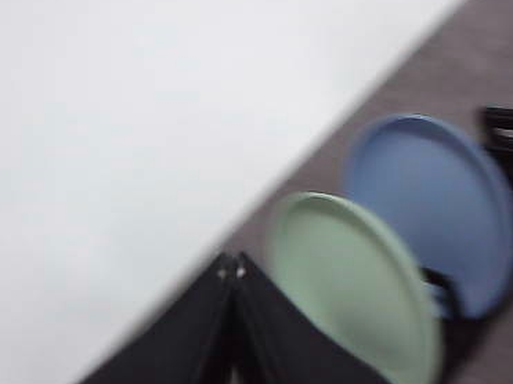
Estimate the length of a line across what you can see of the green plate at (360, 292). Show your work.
True span ≈ 19.5 cm
Opposite edges: (278, 203), (440, 364)
Apparent span = √((440 − 278)² + (364 − 203)²) = 228 px
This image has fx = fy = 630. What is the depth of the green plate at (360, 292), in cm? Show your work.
Depth = focal length × true span ÷ apparent span = 630 × 19.5 ÷ 228 = 53.9 cm
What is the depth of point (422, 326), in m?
0.477
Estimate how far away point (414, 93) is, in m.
0.946
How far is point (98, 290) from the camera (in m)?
0.817
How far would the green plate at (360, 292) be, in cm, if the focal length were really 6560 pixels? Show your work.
Depth = focal length × true span ÷ apparent span = 6560 × 19.5 ÷ 228 = 561.1 cm
